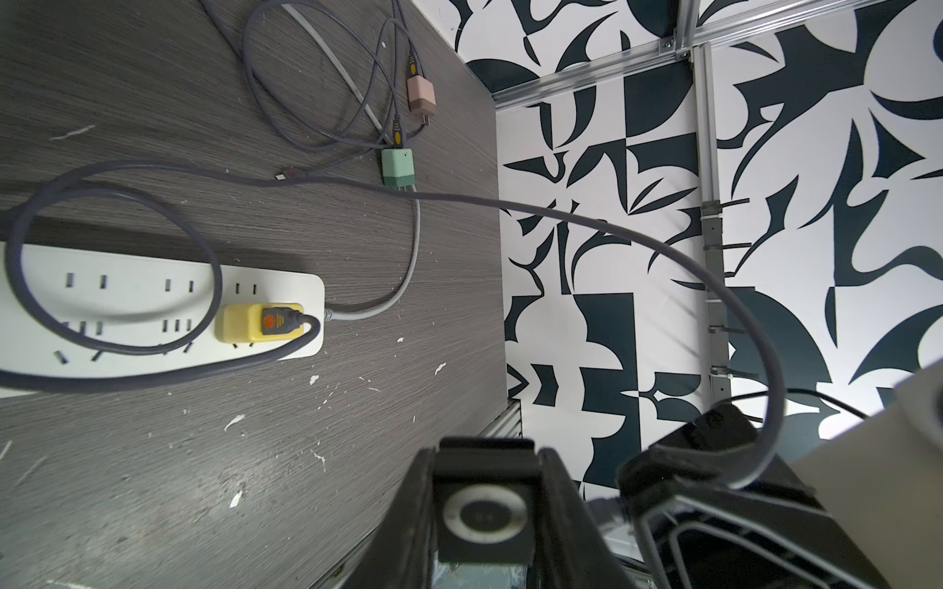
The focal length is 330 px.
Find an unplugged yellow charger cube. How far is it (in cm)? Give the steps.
Pixel: (257, 322)
Edges: (261, 303), (263, 341)
Apparent size = √((263 - 261)² + (341 - 303)²) = 38 px
Real size ≈ 2.4 cm
Depth = focal length · real size / apparent size = 330 · 2.4 / 38 = 20.8 cm
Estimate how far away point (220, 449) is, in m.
0.26
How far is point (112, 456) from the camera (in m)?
0.21
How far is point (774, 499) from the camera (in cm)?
9.9
